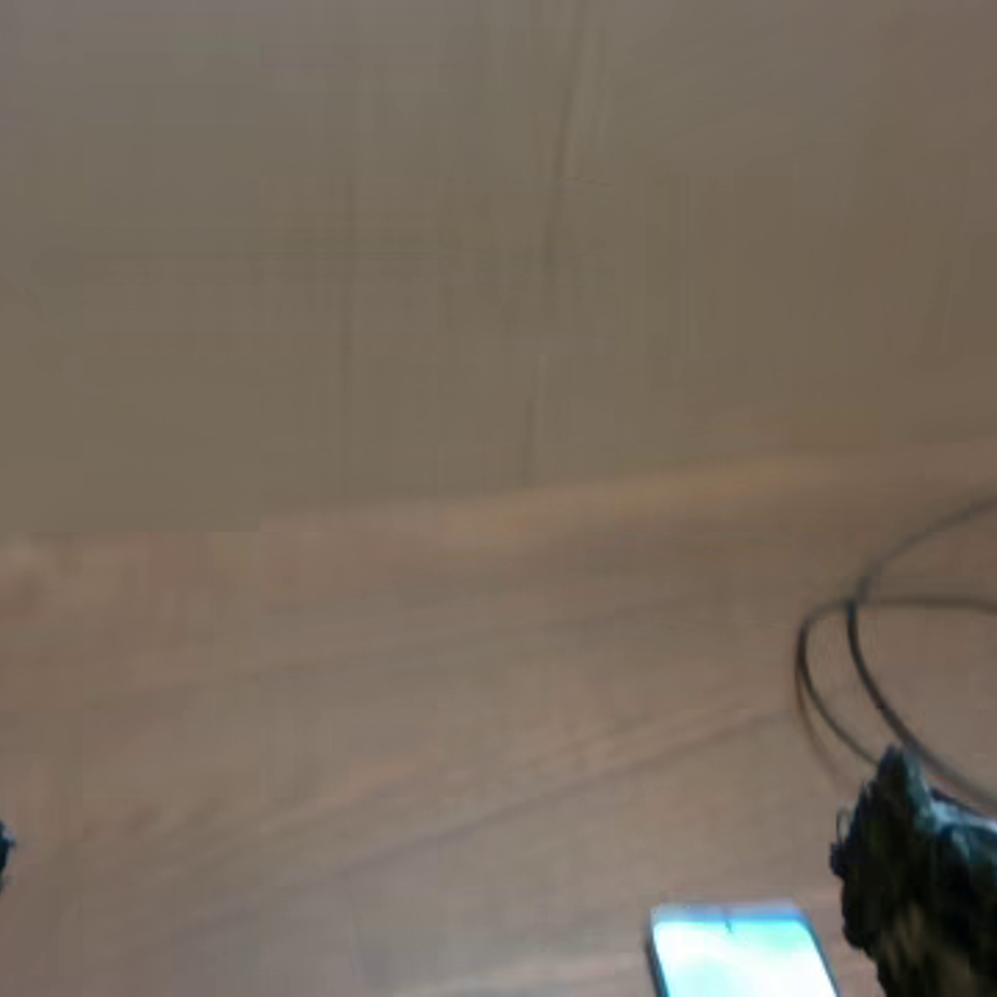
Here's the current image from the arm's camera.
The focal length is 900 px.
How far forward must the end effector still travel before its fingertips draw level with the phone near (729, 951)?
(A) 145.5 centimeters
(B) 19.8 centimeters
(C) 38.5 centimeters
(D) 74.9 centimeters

(B) 19.8 centimeters

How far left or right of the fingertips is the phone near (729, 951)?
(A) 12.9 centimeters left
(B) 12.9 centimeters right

(B) 12.9 centimeters right

